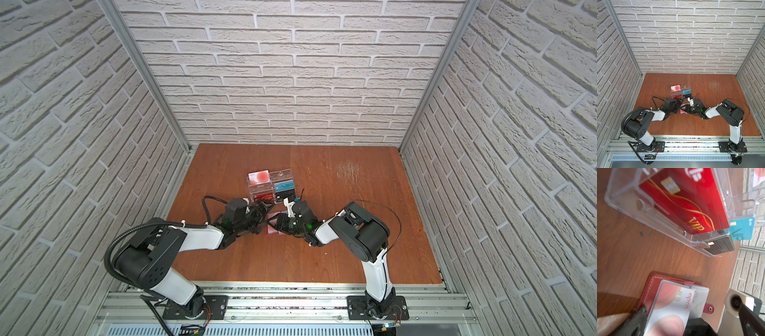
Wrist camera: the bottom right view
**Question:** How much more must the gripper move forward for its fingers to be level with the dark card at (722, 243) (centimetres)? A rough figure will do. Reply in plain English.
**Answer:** Still 8 cm.

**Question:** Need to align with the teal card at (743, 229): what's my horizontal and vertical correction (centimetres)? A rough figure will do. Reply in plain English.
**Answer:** Approximately 8 cm to the right and 6 cm up.

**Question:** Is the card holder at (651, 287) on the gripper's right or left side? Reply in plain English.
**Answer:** My answer: left.

